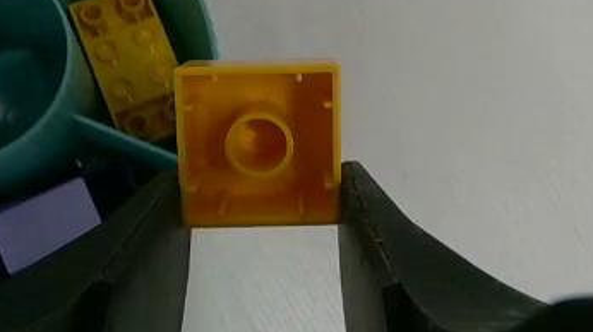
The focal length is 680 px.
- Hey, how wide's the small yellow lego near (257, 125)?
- Probably around 3.2 centimeters.
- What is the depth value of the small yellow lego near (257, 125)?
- It's 13.3 centimeters away.
